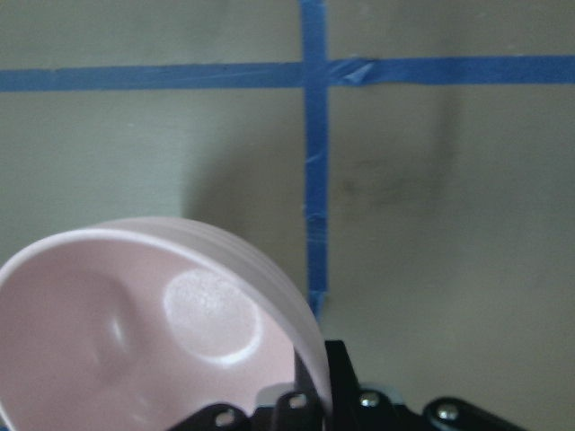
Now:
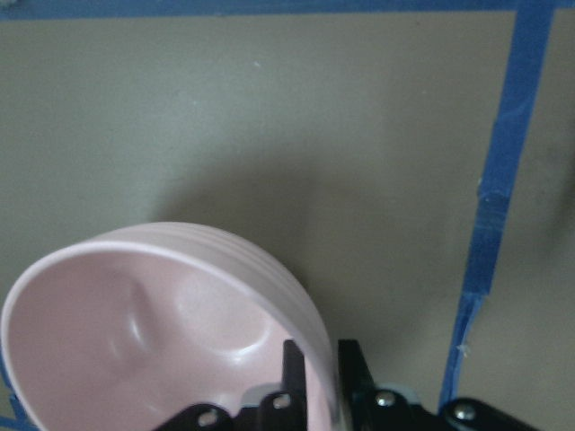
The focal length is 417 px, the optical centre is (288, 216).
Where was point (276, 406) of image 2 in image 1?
on the gripper
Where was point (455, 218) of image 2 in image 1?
[292, 235]
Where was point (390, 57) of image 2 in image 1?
[225, 120]
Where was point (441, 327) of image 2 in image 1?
hidden
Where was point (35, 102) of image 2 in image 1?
out of view
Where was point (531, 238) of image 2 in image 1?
[347, 247]
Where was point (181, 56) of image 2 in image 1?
[77, 122]
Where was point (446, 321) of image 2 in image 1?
hidden
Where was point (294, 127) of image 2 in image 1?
[166, 172]
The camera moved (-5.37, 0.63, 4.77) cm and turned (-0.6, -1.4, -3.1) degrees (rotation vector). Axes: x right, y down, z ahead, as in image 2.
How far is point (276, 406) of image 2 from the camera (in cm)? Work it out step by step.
Same point in image 1: it moves with the camera, so can't triangulate
Depth ≈ 11.1 cm
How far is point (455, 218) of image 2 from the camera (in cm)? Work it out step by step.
Same point in image 1: (292, 235)
Lens distortion: small
Corrected for the turn = (292, 235) rotated by (0.6, 1.4, 3.1) degrees = (301, 231)
Shift in x = 301 - 455 = -154 px
Pixels from centre = 301 - 288 = 13 px
Depth = (focal length * move right - pixels from centre * move ahead) / shift = (417 * (-5.37) - 13 * 4.77) / (-154) = (-2239.29 - 62.01) / (-154) = -2301.3 / (-154) = 14.9 cm
